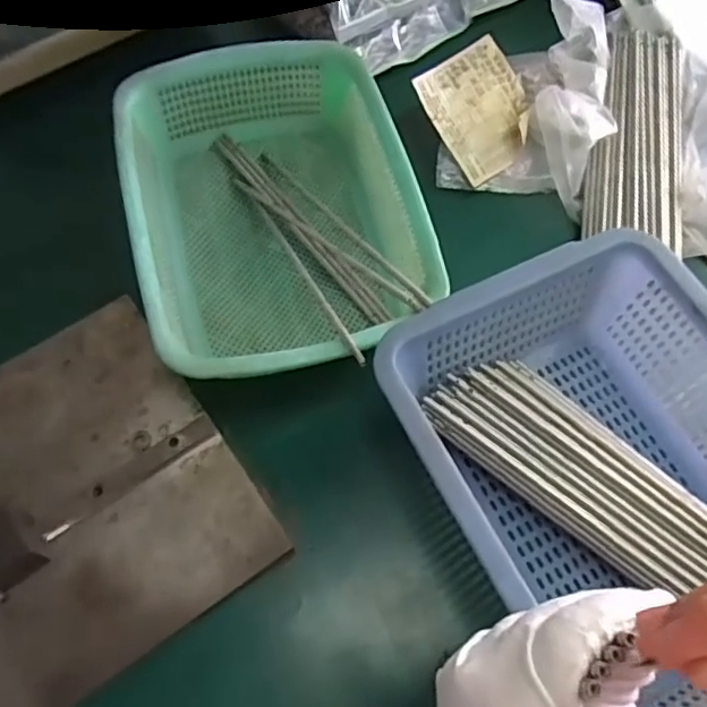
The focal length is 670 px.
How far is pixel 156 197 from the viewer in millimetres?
558

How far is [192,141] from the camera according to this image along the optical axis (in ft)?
1.971

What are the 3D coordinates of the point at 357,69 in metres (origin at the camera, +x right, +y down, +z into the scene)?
(0.003, -0.240, 0.567)

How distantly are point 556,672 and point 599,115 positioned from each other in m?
0.474

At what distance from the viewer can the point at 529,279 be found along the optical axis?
478 mm

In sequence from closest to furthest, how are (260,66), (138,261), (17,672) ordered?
(17,672) < (138,261) < (260,66)

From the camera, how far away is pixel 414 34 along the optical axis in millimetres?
651

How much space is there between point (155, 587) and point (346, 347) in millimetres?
202

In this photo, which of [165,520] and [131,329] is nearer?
[165,520]

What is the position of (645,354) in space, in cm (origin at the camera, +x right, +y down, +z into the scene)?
(21.9, 0.0, 50.3)

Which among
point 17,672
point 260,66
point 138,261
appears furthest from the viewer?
point 260,66

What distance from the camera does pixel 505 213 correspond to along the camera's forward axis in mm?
608

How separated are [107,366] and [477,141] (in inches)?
14.37

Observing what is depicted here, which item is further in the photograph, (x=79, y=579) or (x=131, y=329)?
(x=131, y=329)

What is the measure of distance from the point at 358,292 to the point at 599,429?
214 mm

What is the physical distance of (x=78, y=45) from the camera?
0.635m

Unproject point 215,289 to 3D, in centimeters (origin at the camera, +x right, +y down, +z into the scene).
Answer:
(-11.4, -5.3, 55.5)

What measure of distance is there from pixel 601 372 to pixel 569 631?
0.331 metres

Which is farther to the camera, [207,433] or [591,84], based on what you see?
[591,84]

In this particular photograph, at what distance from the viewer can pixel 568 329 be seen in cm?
53.6

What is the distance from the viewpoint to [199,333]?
529 mm

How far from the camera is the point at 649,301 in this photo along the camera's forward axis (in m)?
0.483

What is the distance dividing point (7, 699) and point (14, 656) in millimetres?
25
